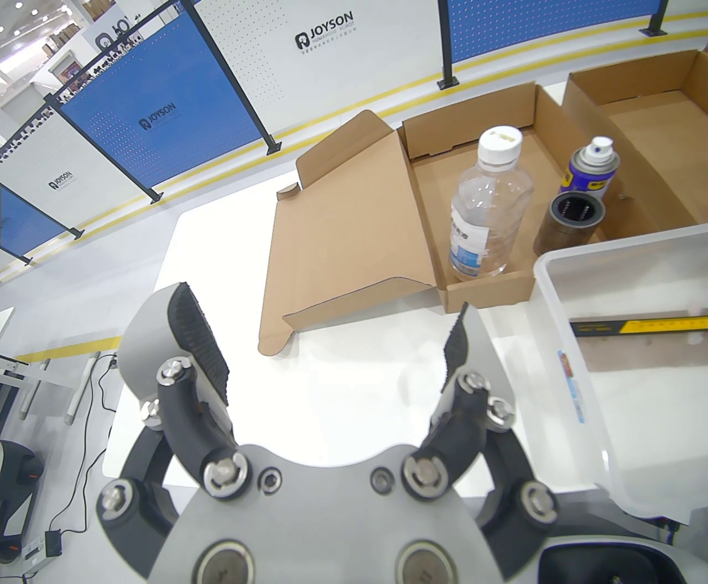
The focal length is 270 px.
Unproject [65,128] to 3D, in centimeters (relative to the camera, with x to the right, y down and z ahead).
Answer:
(-233.4, -145.3, 206.5)

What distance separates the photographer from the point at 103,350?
1.800m

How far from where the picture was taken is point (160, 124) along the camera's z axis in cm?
216.8

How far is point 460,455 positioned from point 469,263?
0.267 m

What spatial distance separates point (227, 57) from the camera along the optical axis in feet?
5.858

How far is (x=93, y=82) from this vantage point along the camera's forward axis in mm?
1813

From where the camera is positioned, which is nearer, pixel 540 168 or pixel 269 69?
pixel 540 168

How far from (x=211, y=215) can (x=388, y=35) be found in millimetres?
2009

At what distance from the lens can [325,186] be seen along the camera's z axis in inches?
19.21

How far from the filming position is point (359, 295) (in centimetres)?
29.0

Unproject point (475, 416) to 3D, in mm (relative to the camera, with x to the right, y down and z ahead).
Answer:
(41, 35, 76)

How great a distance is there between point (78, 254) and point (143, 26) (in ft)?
7.749

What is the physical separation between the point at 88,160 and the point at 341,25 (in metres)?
2.535

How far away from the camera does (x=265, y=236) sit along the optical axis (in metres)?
0.526

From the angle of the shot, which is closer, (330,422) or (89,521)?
(330,422)

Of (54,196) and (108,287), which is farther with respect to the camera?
(54,196)

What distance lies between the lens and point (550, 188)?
356 millimetres

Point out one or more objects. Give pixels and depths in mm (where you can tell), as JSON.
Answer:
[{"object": "clear bottle", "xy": [489, 216]}, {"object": "spray can", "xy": [592, 169], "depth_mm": 250}, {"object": "dark cylinder", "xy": [569, 227], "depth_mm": 257}]
